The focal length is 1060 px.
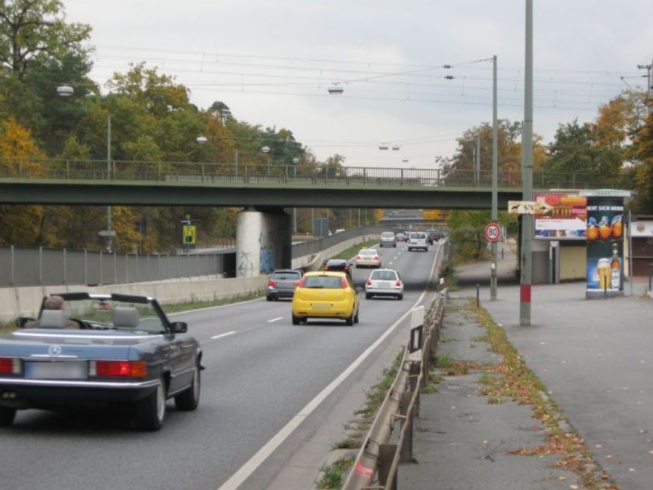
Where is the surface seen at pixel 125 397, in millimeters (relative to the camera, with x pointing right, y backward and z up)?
(-1795, -9484, -1357)

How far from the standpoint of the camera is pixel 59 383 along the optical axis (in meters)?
9.41

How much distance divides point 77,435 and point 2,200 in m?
48.5

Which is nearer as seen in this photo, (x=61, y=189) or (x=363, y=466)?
(x=363, y=466)

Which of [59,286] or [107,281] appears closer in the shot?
[59,286]

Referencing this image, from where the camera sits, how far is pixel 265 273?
6344cm

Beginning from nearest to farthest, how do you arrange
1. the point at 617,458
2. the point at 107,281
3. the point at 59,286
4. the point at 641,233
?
the point at 617,458, the point at 59,286, the point at 107,281, the point at 641,233

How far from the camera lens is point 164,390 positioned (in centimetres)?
1036

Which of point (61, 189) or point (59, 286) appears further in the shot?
point (61, 189)

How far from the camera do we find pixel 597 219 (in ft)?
132

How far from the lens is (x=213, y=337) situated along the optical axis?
76.5 feet

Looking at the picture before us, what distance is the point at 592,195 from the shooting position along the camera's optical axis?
138ft

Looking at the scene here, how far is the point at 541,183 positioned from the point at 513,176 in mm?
3891

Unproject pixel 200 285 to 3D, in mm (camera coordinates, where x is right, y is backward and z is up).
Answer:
(-5236, -44123, -1694)

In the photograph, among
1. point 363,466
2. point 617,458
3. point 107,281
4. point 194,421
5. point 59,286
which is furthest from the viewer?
point 107,281

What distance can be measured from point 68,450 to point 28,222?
6744cm

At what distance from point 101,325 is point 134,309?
36 cm

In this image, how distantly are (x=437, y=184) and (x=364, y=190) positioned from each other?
392 cm

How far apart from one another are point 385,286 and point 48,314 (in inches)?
1529

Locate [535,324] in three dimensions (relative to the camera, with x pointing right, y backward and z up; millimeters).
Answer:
(5151, -26252, -1965)

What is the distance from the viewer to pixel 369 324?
30.1 metres

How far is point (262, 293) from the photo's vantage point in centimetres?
5547

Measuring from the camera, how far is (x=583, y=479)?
7.89m
